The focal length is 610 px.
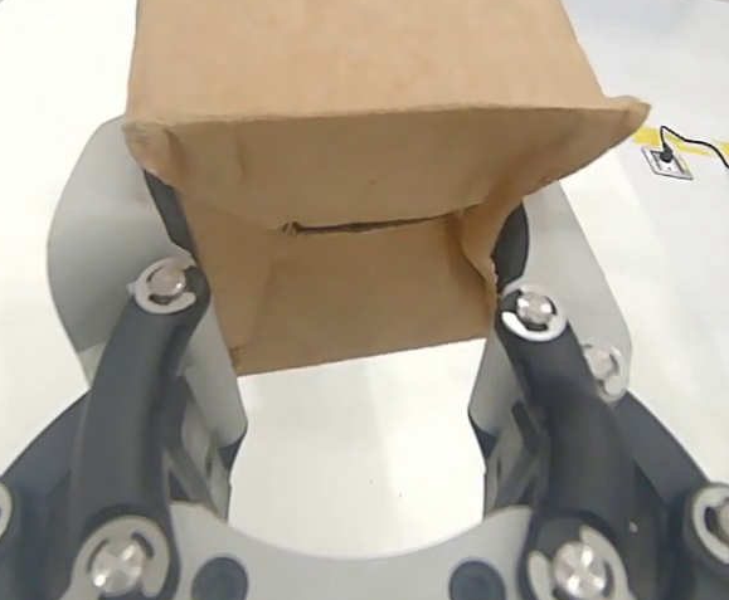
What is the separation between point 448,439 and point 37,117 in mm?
363

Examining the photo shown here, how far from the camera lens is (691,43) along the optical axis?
7.658ft

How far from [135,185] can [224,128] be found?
0.084 ft

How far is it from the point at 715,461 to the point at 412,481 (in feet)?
0.608

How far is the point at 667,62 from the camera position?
2.190m

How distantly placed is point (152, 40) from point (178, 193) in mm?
26

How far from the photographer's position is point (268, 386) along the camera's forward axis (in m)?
0.338

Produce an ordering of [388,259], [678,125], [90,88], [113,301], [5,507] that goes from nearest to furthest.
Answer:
1. [5,507]
2. [113,301]
3. [388,259]
4. [90,88]
5. [678,125]

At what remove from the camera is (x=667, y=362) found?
415mm

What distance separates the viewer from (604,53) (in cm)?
214.4

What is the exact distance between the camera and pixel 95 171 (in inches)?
4.03

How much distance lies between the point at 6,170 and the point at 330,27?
1.237 feet

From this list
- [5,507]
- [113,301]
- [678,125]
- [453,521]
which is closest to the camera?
[5,507]

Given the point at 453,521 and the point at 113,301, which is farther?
the point at 453,521

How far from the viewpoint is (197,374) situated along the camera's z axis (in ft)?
0.305

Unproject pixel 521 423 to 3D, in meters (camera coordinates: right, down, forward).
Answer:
(0.022, 0.017, 0.091)

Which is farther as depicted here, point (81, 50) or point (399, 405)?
point (81, 50)

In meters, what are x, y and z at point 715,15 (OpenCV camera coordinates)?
(1.647, -1.294, 2.583)

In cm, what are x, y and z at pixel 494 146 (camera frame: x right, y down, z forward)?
(2.2, -2.5, 9.8)

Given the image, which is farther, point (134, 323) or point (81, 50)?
point (81, 50)

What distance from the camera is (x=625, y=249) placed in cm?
48.1

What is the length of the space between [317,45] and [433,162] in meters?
0.028

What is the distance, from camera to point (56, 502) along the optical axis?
8.0cm
